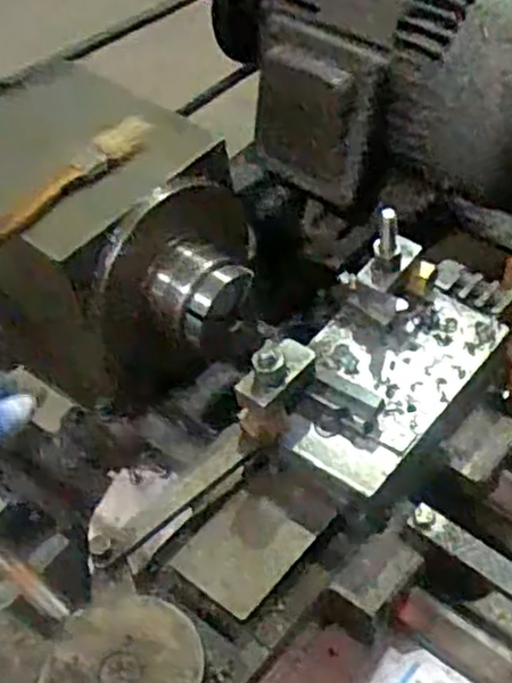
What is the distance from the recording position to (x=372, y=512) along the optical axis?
54.1cm

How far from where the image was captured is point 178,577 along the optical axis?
511 millimetres

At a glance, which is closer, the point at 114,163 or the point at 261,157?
the point at 114,163

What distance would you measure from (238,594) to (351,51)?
0.481 m

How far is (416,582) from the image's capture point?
519 mm

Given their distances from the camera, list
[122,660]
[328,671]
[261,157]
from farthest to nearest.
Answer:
1. [261,157]
2. [328,671]
3. [122,660]

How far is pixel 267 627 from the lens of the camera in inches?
19.40

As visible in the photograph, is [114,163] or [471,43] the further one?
[471,43]

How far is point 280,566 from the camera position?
507 mm

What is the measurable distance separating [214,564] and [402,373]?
0.188 meters

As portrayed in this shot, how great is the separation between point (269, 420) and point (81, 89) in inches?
11.73

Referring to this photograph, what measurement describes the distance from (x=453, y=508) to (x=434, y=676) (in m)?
0.131

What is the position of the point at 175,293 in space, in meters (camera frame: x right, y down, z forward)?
(-0.056, -0.032, 0.573)

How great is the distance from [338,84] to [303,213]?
5.30 inches

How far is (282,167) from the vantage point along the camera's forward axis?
827 millimetres

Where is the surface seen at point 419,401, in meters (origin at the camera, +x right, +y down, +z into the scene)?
(0.114, 0.042, 0.536)

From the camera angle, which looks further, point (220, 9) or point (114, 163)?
point (220, 9)

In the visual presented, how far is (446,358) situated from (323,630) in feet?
0.774

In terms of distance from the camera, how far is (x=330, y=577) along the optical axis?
518mm

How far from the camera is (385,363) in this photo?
561 mm

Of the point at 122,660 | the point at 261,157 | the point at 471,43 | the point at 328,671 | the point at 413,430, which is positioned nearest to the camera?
the point at 122,660

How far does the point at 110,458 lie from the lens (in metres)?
0.768

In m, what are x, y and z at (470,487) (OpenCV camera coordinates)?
(0.162, 0.110, 0.570)
